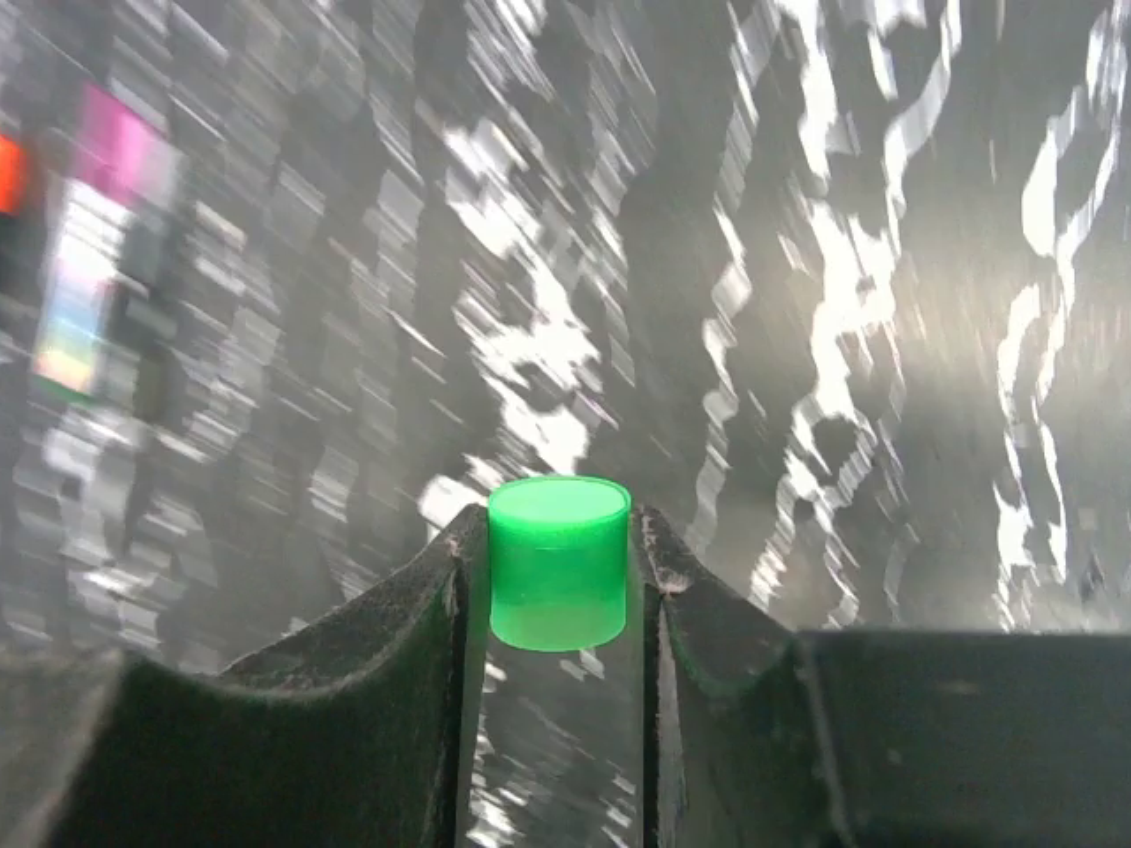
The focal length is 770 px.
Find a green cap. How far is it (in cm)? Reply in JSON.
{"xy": [559, 516], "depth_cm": 13.2}
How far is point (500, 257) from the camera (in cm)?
23.6
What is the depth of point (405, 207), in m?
0.242
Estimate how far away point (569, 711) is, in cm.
25.8
